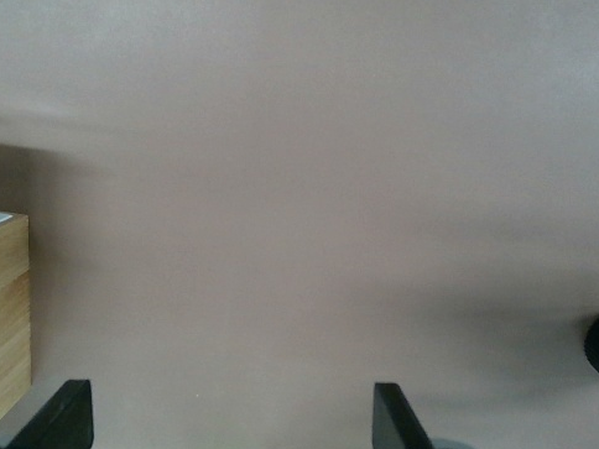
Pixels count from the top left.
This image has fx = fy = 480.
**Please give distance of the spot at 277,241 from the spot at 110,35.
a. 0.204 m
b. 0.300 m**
b.

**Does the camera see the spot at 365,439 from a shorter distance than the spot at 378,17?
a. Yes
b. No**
b.

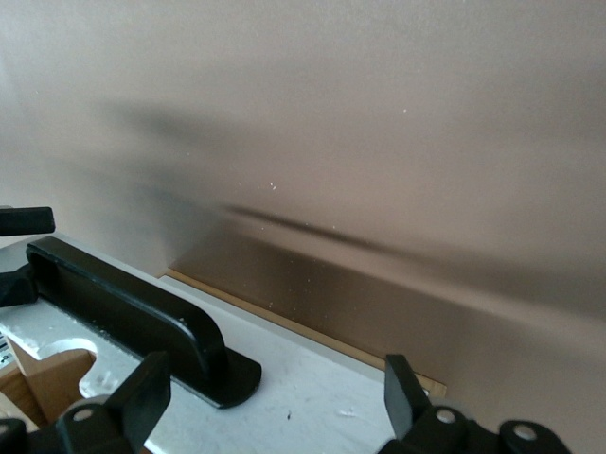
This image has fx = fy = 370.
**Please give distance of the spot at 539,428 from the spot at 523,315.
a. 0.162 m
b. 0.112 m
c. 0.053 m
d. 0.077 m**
a.

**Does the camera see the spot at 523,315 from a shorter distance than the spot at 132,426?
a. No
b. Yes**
a.

